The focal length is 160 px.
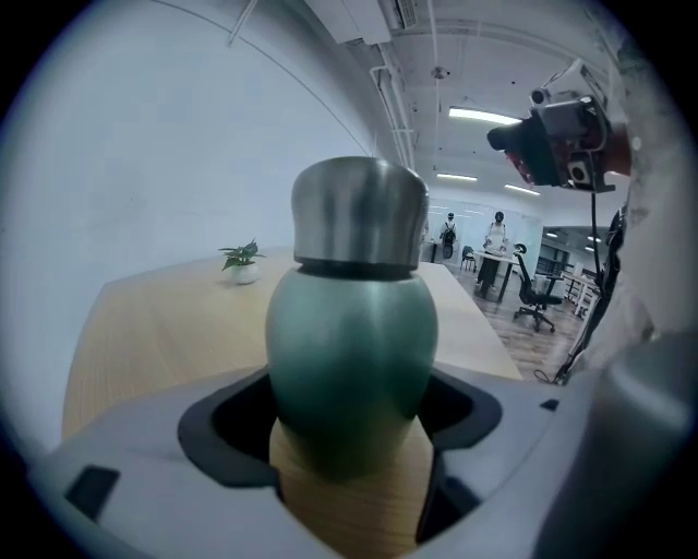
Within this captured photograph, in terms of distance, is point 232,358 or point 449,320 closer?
point 232,358

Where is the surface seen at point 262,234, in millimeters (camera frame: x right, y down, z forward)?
(-595, -322, 1044)

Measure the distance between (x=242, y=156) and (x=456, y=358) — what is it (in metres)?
1.327

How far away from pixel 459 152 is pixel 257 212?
7145 mm

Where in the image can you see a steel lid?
(360, 212)

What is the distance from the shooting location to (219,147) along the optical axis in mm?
632

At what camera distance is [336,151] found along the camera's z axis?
1.713 metres

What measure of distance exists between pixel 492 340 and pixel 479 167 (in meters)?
7.397

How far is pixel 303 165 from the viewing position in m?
1.286

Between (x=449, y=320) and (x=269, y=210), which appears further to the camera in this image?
(x=269, y=210)

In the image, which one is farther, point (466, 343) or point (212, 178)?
point (212, 178)

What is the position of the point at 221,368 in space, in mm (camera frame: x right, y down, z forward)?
(-137, 96, 141)

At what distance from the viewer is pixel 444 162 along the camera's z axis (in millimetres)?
4902

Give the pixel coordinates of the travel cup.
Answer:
(350, 348)

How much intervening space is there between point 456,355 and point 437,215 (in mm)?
6975

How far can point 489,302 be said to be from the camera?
253.8cm

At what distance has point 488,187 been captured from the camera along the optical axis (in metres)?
4.338

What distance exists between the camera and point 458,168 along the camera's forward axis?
468.6 cm

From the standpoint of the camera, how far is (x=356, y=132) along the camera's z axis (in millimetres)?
2083
